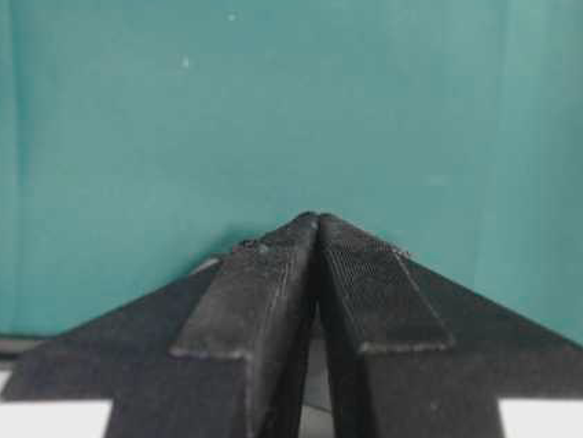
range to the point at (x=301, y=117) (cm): 24.2
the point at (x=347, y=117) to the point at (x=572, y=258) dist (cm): 7.8
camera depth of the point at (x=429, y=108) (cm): 24.3
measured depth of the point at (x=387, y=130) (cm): 24.3
